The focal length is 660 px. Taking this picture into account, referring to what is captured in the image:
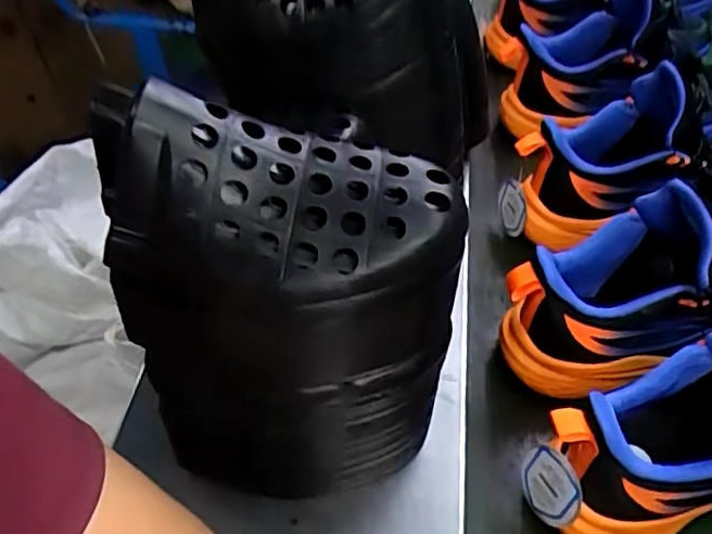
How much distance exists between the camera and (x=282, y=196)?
282 mm

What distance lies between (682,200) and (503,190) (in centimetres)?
18.3

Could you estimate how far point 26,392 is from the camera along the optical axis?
250 millimetres

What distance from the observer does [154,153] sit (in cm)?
27.6

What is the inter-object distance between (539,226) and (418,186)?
29.0 cm

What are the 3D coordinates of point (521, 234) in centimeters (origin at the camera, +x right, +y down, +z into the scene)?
(14.2, -2.7, 55.6)

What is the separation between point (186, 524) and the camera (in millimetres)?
280

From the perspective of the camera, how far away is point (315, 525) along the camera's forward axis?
403 millimetres

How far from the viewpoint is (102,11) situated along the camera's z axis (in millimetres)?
1255

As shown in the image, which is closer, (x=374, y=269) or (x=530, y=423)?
(x=374, y=269)

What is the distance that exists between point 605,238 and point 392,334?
0.213 metres

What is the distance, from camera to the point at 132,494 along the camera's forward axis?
269mm

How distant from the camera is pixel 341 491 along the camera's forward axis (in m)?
0.414

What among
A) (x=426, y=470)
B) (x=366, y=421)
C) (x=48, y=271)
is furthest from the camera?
(x=48, y=271)

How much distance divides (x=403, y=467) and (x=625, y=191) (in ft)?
0.912

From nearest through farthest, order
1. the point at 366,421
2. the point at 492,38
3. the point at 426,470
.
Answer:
the point at 366,421 < the point at 426,470 < the point at 492,38

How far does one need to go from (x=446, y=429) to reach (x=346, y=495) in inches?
3.15

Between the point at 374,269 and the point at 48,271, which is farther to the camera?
the point at 48,271

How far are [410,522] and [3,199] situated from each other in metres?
0.911

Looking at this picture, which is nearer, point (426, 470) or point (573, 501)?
point (573, 501)

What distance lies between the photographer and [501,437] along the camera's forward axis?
18.32 inches

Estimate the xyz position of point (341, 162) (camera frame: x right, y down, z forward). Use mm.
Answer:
(-6, -47, 297)

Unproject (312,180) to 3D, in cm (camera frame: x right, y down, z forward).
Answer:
(-1.9, -3.8, 29.0)
